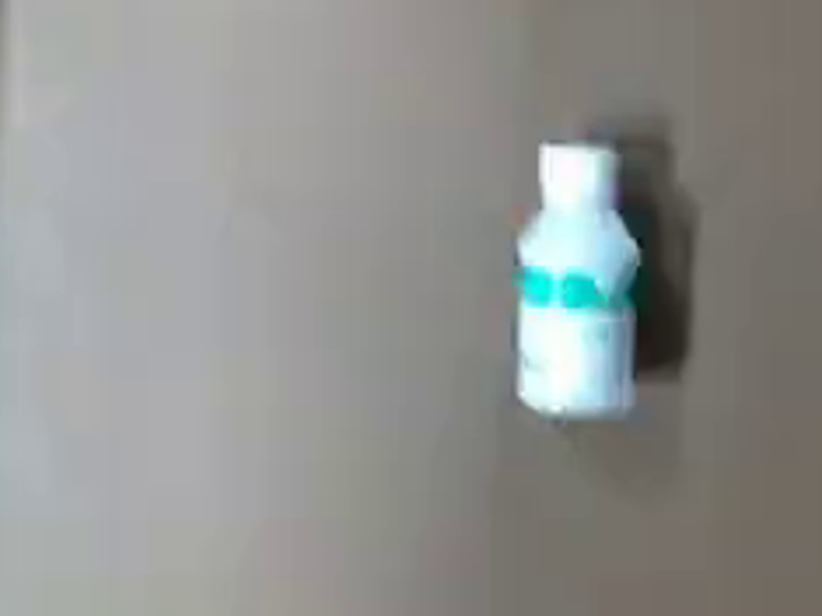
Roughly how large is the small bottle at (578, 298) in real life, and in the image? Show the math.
Actual size ≈ 10.2 cm
Opposite edges: (578, 145), (578, 418)
Apparent size = 418 - 145 = 273 px
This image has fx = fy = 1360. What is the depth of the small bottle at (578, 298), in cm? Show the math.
Depth = focal length · actual size / apparent size = 1360 · 10.2 / 273 = 50.8 cm
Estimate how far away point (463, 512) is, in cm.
56.3
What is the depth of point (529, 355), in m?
0.517
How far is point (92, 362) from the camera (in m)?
0.560
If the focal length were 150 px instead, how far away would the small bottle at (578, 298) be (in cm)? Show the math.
Depth = focal length · actual size / apparent size = 150 · 10.2 / 273 = 5.6 cm
